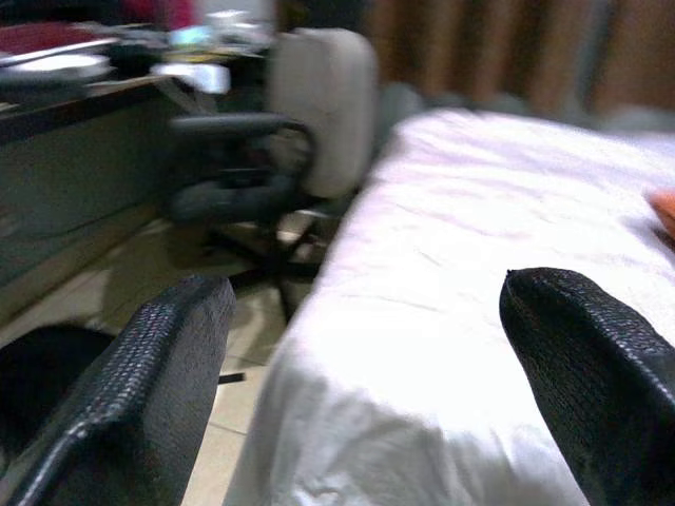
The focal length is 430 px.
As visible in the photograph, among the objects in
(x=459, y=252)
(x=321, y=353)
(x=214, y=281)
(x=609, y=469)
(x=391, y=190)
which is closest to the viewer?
(x=609, y=469)

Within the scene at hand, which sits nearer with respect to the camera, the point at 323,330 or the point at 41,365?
the point at 323,330

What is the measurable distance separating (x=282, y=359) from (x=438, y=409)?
16.9 cm

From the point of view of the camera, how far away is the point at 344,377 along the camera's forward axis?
401mm

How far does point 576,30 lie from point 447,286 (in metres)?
0.834

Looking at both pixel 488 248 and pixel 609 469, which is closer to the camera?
pixel 609 469

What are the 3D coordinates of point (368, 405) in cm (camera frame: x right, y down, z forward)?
(2.4, 13.6, 38.1)

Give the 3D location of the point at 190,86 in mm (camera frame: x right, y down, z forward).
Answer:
(-309, -339, 877)

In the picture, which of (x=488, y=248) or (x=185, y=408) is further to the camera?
(x=488, y=248)

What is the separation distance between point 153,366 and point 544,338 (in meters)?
0.070

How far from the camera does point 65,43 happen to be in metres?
0.876

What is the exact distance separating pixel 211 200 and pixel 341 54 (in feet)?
1.286

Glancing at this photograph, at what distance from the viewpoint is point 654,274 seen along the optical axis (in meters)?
0.517

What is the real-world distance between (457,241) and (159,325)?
1.871 ft

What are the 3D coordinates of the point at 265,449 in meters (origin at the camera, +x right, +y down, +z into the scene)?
(-0.079, 0.206, 0.444)

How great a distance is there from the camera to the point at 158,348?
6.6cm

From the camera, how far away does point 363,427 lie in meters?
0.380

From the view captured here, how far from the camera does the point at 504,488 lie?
1.047ft

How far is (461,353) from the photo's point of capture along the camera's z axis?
1.345ft

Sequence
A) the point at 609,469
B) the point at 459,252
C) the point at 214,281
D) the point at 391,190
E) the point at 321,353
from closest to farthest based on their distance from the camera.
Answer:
the point at 609,469, the point at 214,281, the point at 321,353, the point at 459,252, the point at 391,190

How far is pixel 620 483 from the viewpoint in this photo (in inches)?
2.48

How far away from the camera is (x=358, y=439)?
382mm

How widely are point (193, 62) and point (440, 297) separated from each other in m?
0.765
